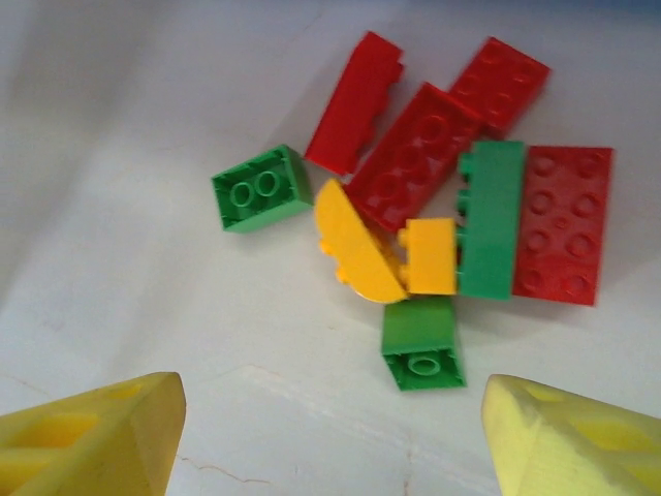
Input: From this vantage point, how far off is the yellow half-round seen at (356,243)? Reply in plain English.
Output: The photo places the yellow half-round seen at (356,243) at a depth of 0.182 m.
Input: For this photo, is the point at (21,155) or the point at (287,220) closer to the camera? Reply in plain English.
Output: Looking at the point at (21,155) and the point at (287,220), the camera sits closer to the point at (287,220).
Input: Compute the depth of the point at (135,106) in camera coordinates. Reply in plain English.
Output: In this image, the depth of the point at (135,106) is roughly 0.280 m.
Input: Checking: how far is the yellow half-round seen at (356,243) from the point at (287,220)? Reply in plain English.
Output: The distance separating the yellow half-round seen at (356,243) and the point at (287,220) is roughly 0.062 m.
Input: Given 0.5 m, is the point at (447,27) nearer the camera than that? (Y/N)
Output: Y
Input: Could you estimate how far the point at (395,366) is from the camera? Reply in plain English.
Output: In this image, the depth of the point at (395,366) is roughly 0.185 m.
Input: Could you estimate how much farther the point at (197,351) is from the camera than the point at (620,402)? Reply in plain English.
Output: The point at (197,351) sits deeper in the scene than the point at (620,402), by 0.081 m.
